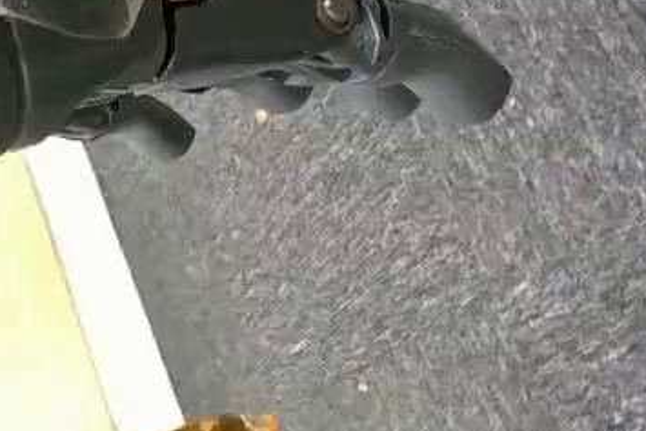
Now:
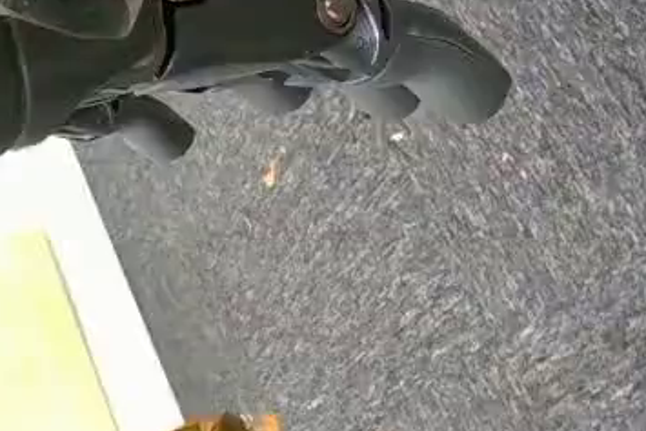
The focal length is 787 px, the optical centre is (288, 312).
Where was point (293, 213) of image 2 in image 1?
[285, 152]
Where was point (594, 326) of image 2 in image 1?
[592, 285]
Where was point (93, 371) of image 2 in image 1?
[70, 304]
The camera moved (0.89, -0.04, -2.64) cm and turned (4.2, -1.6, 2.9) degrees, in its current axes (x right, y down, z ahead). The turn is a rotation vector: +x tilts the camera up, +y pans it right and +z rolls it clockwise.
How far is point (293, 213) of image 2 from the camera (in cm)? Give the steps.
Same point in image 1: (285, 152)
Lens distortion: small
With the camera's turn undone = (285, 152) rotated by (-4.2, 1.6, -2.9) degrees = (300, 211)
Parallax in x = 300 - 293 = 7 px, too small to triangulate
Depth by eye ≈ 103.5 cm
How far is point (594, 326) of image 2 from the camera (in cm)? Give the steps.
Same point in image 1: (592, 285)
Lens distortion: small
With the camera's turn undone = (592, 285) rotated by (-4.2, 1.6, -2.9) degrees = (617, 327)
Parallax in x = 617 - 594 = 23 px
Pixels from centre = 617 - 288 = 329 px
Depth = (focal length · move right - pixels from centre · move ahead) / parallax = (787 · 0.89 - 329 · (-2.64)) / 23 = (700.43 - (-868.56)) / 23 = 1568.99 / 23 = 68.2 cm
